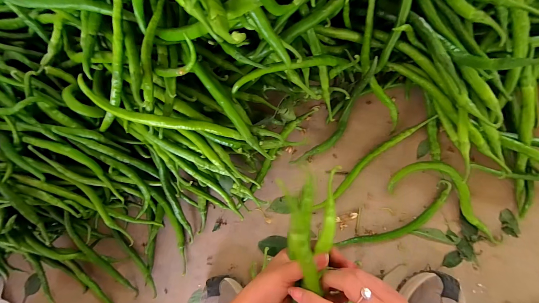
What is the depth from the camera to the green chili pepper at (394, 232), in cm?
43.5
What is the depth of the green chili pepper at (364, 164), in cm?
43.8
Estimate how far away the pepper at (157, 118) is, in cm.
33.1
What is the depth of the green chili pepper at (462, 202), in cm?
41.2
